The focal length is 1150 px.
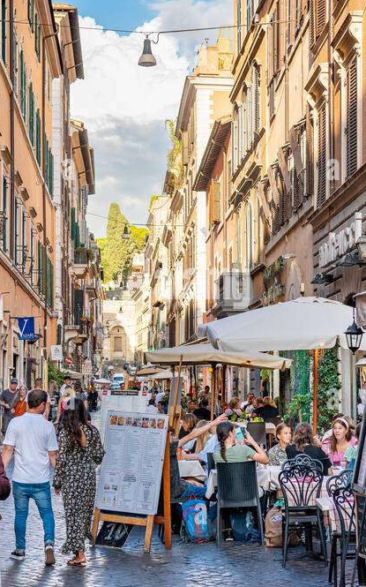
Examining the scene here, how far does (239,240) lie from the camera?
144 ft

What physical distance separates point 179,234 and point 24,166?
40.1 metres

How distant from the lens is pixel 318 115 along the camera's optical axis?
26784 millimetres

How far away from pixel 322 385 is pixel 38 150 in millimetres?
22308

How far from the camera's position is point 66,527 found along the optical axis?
1144 centimetres

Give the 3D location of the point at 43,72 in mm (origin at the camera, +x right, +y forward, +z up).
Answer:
(-5582, 46562, 8832)

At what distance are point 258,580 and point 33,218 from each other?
32.0 meters

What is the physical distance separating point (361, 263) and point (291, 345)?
7161mm

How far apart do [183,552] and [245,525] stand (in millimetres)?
1123

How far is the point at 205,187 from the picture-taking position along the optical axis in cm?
5691

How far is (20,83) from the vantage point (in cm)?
3560

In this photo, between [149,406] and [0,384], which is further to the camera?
[0,384]

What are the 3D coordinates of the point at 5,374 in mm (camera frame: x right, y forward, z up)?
(-4740, 30847, -2173)

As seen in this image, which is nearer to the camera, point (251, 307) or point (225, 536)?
point (225, 536)

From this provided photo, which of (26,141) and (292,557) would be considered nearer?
(292,557)

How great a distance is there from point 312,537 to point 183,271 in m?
58.8

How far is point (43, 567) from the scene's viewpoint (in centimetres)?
1116

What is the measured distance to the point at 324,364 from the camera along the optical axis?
23.5 metres

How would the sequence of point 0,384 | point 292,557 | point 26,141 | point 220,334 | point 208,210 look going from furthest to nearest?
point 208,210, point 26,141, point 0,384, point 220,334, point 292,557

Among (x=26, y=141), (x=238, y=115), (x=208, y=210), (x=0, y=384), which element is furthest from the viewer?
(x=208, y=210)

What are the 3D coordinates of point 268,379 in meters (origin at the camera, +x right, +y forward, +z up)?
(2.49, 33.37, -2.49)

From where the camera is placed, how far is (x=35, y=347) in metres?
42.0

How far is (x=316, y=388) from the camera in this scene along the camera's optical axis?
17.0 m
